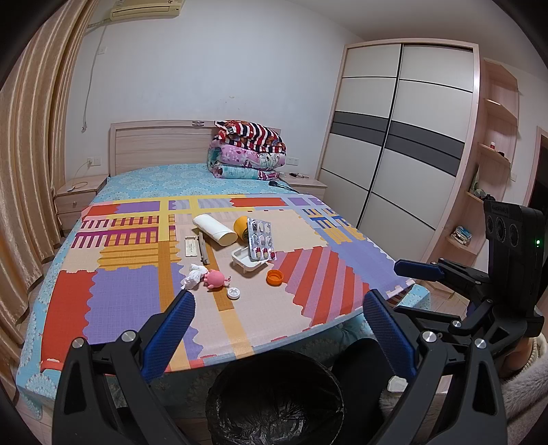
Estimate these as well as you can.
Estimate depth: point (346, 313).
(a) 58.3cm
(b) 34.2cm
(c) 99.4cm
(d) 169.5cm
b
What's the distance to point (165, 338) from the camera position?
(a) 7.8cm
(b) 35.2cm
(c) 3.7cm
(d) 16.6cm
a
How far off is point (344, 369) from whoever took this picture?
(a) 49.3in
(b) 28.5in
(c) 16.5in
c
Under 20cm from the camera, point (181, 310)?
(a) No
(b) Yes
b
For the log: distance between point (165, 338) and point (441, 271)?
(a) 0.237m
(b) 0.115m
a
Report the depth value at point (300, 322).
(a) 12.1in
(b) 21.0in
a
